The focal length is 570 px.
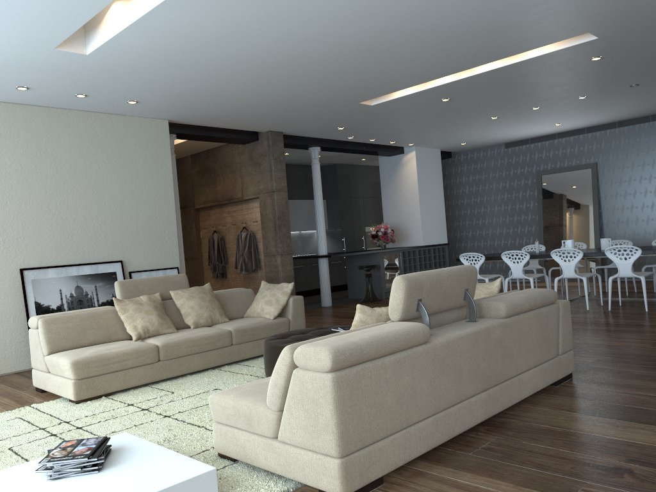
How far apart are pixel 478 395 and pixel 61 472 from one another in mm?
2199

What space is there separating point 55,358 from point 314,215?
8915mm

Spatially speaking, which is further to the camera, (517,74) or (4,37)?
(517,74)

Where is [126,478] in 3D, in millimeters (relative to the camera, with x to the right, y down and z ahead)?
(-894, 1030, 2520)

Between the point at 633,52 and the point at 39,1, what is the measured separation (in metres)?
5.91

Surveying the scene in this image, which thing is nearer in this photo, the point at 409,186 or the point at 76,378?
the point at 76,378

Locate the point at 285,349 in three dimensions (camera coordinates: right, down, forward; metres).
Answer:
(-0.20, 0.49, 2.68)

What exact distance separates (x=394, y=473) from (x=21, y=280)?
518 centimetres

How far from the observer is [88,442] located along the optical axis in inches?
111

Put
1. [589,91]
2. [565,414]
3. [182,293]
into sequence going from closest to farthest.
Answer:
[565,414], [182,293], [589,91]

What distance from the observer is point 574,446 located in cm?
296

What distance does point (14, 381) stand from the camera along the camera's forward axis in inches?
228

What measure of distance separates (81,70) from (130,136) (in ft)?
6.24

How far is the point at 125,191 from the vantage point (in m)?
7.25

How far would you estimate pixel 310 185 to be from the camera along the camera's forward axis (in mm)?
13277

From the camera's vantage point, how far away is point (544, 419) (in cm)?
339

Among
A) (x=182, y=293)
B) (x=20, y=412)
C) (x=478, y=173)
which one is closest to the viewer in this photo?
(x=20, y=412)

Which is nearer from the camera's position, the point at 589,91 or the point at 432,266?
the point at 589,91

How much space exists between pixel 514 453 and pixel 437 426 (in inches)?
16.0

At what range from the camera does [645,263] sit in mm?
10479

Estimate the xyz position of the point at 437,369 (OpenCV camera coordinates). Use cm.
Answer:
(58, 66, 300)

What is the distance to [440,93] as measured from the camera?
24.5 feet

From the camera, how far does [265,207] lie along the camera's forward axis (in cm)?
918
